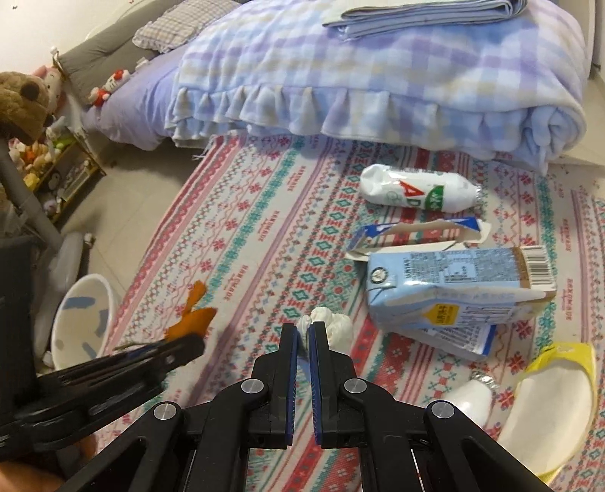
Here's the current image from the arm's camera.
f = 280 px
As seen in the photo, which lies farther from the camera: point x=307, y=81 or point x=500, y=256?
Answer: point x=307, y=81
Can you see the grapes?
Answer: no
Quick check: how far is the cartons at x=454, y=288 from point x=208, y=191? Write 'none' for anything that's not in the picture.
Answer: 0.334 meters
